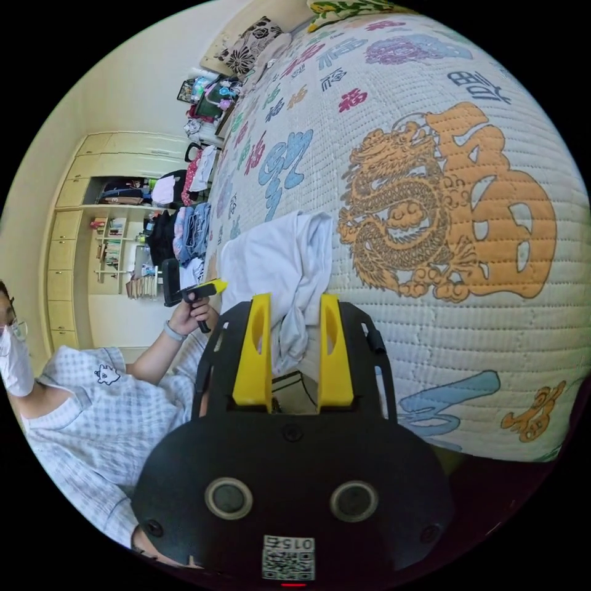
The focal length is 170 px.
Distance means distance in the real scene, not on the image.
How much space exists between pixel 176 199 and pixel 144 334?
1986 mm

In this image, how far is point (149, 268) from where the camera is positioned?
1.816 m

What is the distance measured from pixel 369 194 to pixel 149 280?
2.512 meters

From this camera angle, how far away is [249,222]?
296mm

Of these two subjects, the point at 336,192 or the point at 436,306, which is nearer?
the point at 436,306

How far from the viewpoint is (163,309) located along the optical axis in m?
2.158

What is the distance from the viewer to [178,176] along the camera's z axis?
1.279m

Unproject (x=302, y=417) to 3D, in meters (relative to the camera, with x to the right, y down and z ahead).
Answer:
(0.002, 0.038, 0.049)

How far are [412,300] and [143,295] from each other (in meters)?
2.667

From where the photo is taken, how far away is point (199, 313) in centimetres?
34.4

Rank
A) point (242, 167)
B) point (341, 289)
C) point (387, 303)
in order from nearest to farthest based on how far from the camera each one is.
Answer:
1. point (387, 303)
2. point (341, 289)
3. point (242, 167)

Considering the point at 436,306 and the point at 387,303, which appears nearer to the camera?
the point at 436,306

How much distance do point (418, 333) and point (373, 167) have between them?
129 mm

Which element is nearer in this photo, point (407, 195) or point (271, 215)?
point (407, 195)

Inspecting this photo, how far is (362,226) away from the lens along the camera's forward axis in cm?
12.0

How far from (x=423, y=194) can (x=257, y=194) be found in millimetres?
275

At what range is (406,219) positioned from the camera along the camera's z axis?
0.093m

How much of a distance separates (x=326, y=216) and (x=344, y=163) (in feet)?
0.190

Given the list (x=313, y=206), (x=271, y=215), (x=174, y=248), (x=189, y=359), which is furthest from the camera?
(x=174, y=248)

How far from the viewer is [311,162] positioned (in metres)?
0.164

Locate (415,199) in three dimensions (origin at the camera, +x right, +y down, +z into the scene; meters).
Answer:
(0.079, -0.066, 0.085)

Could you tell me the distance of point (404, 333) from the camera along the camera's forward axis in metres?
0.096

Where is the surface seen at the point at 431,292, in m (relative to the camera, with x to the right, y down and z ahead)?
(0.081, -0.004, 0.083)
